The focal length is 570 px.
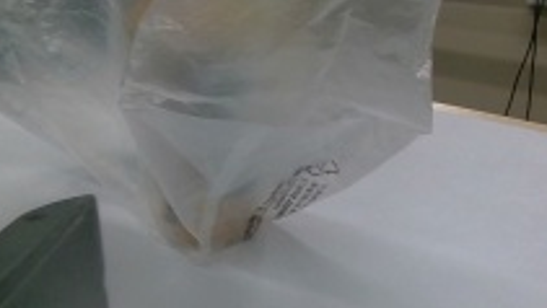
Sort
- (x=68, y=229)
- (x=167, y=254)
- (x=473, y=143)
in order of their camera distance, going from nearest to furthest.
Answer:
(x=68, y=229), (x=167, y=254), (x=473, y=143)

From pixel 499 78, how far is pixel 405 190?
4.498ft

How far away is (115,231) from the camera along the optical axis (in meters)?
0.345

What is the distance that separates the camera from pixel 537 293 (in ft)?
0.892

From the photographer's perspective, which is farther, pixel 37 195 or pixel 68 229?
pixel 37 195

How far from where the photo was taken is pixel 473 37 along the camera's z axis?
5.318 feet

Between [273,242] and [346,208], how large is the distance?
0.194ft

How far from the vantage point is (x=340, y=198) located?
372mm

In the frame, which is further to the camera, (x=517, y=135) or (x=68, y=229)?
(x=517, y=135)

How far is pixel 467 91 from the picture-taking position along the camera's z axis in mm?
1672

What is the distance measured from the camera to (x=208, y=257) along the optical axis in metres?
0.314

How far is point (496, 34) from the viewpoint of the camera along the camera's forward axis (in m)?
1.579

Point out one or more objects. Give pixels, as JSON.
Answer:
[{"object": "bag", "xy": [232, 40]}]

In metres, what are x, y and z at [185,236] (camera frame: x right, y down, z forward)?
(-0.050, 0.047, 0.321)

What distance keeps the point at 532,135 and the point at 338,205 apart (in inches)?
7.99

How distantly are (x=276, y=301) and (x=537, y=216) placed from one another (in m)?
0.179

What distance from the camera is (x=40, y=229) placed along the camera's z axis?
0.083 meters

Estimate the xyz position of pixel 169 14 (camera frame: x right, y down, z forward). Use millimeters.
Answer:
(-39, -53, 219)
